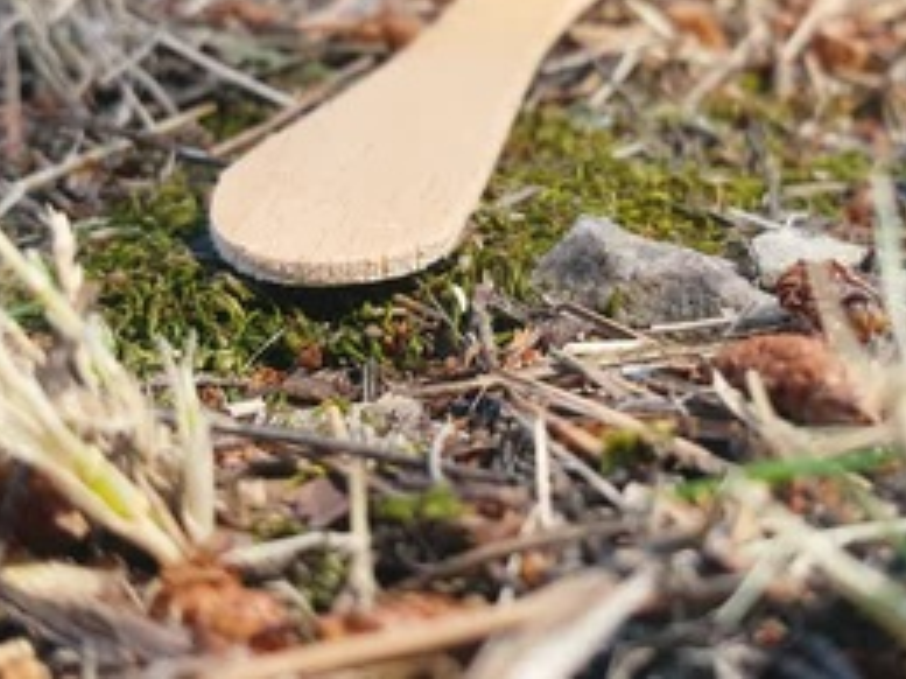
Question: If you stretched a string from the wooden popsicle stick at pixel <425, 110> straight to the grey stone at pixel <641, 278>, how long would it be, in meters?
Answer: 0.042

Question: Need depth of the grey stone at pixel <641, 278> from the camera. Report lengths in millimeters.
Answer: 230

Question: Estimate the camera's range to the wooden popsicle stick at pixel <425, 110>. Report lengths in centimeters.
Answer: 26.1

